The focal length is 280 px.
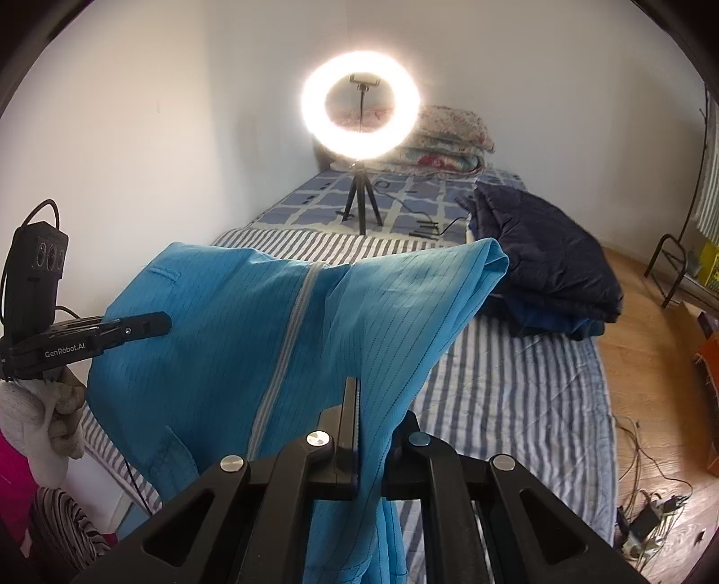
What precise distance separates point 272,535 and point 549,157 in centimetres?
200.9

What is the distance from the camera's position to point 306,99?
54.7 centimetres

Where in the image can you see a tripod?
(360, 112)

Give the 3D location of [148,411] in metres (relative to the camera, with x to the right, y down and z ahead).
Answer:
(-0.150, 0.070, 0.146)

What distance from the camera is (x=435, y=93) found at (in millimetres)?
1247

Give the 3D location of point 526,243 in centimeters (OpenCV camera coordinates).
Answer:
(26.7, -11.2, 38.4)

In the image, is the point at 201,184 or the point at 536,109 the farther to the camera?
the point at 536,109

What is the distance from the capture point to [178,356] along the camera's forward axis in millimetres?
170

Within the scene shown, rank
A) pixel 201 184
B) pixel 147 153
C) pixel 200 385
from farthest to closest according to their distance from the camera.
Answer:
pixel 201 184 > pixel 147 153 > pixel 200 385

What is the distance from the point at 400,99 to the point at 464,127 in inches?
22.94

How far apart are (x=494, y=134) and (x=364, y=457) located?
1.87 metres

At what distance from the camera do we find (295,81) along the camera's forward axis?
898 mm

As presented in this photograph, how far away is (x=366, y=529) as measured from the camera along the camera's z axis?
68 millimetres

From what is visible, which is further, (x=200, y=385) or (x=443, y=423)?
(x=443, y=423)

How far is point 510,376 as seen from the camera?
39.9cm

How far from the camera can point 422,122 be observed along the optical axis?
0.97 m

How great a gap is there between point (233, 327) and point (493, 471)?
174 millimetres

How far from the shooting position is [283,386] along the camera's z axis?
165mm
